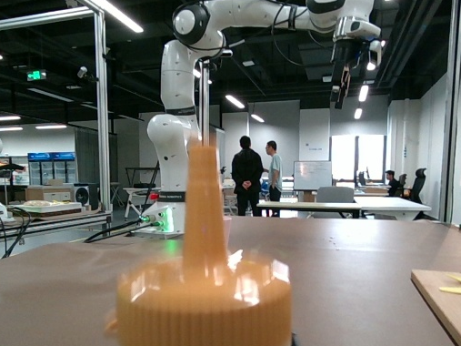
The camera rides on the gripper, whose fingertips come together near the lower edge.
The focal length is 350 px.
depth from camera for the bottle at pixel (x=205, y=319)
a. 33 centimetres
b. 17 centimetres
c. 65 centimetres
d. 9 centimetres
d
